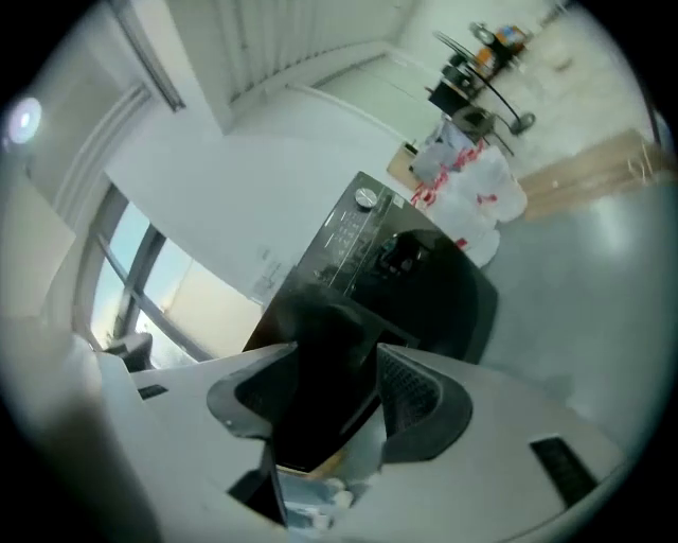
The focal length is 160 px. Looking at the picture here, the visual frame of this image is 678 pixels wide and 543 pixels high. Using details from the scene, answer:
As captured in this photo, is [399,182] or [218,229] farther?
[399,182]

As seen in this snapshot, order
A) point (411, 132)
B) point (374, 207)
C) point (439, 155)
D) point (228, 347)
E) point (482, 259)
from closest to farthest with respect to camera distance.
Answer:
1. point (374, 207)
2. point (482, 259)
3. point (439, 155)
4. point (228, 347)
5. point (411, 132)

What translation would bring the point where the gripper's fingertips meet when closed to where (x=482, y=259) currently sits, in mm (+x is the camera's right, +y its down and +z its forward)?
(747, -94, 550)

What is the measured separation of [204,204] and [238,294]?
2.915 feet

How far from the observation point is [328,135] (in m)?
1.390

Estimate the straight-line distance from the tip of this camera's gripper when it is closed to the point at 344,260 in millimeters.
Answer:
285

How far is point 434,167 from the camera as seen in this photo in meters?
1.249

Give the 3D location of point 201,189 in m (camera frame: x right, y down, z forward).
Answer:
(-1.234, -0.705, 1.098)

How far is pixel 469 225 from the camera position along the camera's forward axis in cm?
65.8

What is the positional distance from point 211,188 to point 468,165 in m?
1.975

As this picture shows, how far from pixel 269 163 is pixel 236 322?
1.545 meters

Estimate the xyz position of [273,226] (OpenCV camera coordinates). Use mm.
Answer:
(-524, -332, 1228)

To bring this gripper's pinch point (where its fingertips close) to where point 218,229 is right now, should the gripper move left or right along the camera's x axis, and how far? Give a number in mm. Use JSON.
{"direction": "left", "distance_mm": 982}

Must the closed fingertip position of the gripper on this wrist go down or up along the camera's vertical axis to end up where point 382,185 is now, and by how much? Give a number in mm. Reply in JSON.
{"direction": "up", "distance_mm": 303}

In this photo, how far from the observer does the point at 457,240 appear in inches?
27.08

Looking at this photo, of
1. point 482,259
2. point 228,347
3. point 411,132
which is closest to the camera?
point 482,259

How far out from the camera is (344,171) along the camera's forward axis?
1.389m

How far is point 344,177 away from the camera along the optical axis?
1.384 meters

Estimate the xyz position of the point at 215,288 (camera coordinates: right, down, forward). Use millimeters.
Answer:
(-1219, 216, 1355)

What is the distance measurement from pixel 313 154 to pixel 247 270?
1221mm

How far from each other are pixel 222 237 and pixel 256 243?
0.303 m

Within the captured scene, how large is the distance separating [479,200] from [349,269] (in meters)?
0.953

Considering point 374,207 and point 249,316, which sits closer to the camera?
point 374,207

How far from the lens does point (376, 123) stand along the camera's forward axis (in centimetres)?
150.9

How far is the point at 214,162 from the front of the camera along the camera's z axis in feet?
3.710

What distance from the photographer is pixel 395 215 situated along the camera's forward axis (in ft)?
1.418

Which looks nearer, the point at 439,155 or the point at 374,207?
the point at 374,207
